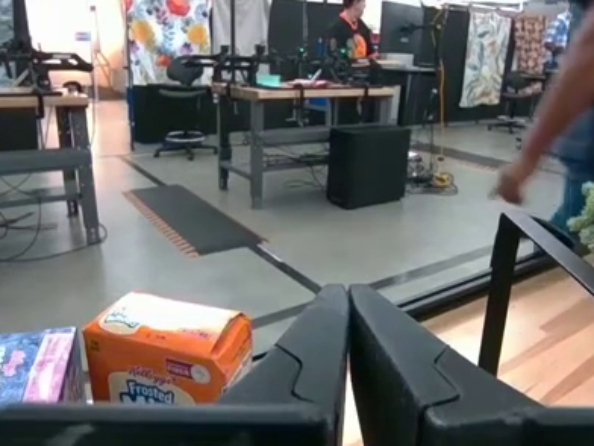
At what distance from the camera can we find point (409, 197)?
13.403ft

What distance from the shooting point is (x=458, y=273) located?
273.1cm

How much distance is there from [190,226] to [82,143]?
86.2 centimetres

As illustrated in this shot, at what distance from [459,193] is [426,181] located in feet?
1.059

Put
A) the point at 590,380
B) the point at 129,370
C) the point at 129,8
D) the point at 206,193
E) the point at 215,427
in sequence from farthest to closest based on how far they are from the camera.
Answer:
the point at 129,8 > the point at 206,193 > the point at 590,380 > the point at 129,370 > the point at 215,427

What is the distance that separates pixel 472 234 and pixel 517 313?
9.906ft

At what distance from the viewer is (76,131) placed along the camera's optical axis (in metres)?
2.808

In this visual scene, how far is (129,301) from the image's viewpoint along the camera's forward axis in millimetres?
259

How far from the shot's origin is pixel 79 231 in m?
3.236

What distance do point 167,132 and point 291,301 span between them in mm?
3535

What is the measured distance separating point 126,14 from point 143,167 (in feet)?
4.667

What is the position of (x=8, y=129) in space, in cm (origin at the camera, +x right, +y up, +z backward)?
(-174.9, 56.5, -298.5)

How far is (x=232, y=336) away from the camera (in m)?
0.240

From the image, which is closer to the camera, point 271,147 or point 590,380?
point 590,380

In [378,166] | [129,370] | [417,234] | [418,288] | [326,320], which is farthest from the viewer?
[378,166]

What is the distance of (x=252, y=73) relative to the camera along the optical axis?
354.2cm

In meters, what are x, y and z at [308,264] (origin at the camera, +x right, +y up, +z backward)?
(0.066, -0.239, -2.822)

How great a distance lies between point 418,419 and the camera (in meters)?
0.060

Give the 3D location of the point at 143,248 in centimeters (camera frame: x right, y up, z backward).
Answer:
(-92.8, -15.1, -298.2)

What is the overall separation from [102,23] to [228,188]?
2.059 m

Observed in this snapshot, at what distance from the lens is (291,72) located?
4015mm

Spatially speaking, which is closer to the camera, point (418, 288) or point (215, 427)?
point (215, 427)

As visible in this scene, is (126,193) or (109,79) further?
(109,79)
